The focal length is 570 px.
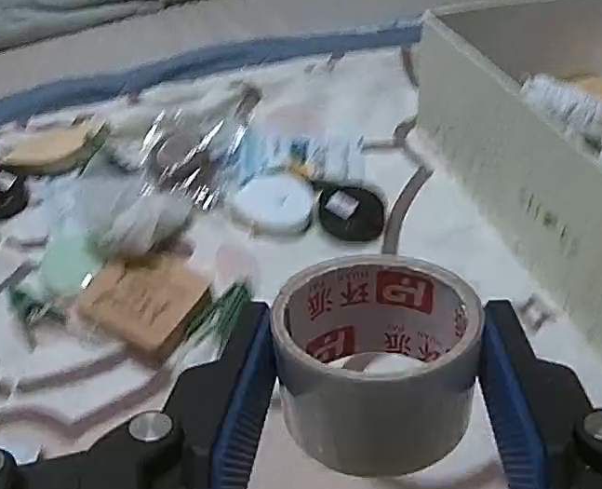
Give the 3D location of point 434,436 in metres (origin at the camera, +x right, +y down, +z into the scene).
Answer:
(0.026, 0.039, 0.109)

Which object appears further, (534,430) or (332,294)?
(332,294)

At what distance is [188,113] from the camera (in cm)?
46.2

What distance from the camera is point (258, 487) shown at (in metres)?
0.270

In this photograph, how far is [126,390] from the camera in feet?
1.019

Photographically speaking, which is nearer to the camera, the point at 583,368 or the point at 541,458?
the point at 541,458

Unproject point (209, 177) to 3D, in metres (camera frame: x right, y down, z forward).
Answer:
(-0.067, -0.048, 0.415)

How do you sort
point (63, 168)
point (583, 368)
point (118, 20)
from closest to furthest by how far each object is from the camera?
point (583, 368) → point (63, 168) → point (118, 20)

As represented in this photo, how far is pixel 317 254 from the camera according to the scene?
0.389m

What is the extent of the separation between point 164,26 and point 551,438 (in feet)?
2.326

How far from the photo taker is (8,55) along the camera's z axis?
0.633 meters

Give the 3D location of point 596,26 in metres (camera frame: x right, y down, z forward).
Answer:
(0.285, -0.207, 0.470)

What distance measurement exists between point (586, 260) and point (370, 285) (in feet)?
0.761

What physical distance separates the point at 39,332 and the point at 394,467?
0.294 metres

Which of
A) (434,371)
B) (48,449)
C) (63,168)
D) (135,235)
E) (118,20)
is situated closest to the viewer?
(434,371)

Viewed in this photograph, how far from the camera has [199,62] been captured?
1.750 ft

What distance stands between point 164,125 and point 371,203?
0.579ft

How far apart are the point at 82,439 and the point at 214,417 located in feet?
0.808

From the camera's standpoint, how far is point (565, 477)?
0.067 meters

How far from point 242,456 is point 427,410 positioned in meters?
0.038

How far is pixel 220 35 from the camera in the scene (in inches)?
25.69

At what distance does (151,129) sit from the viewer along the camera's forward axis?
445 mm

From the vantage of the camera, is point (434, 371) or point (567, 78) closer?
point (434, 371)
